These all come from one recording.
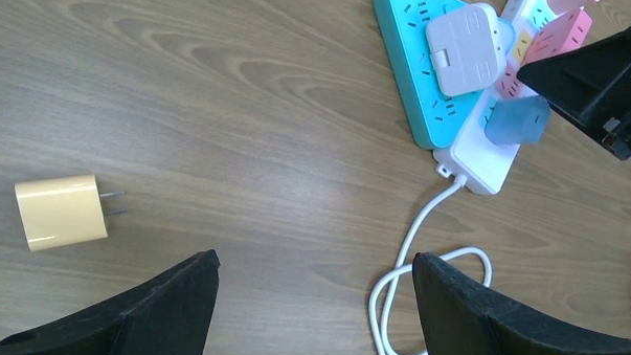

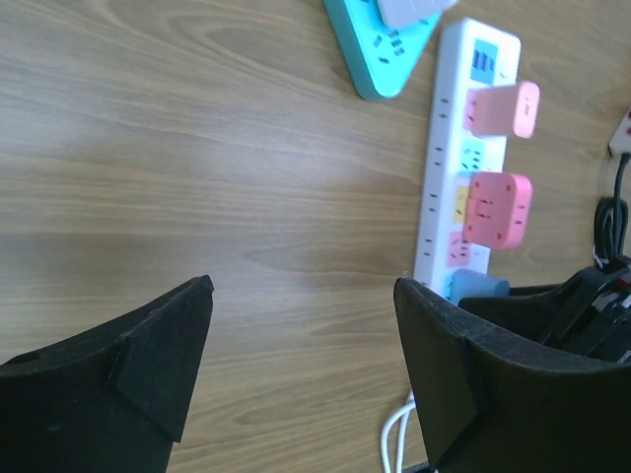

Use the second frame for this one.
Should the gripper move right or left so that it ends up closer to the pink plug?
right
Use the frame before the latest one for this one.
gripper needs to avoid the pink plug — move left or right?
left
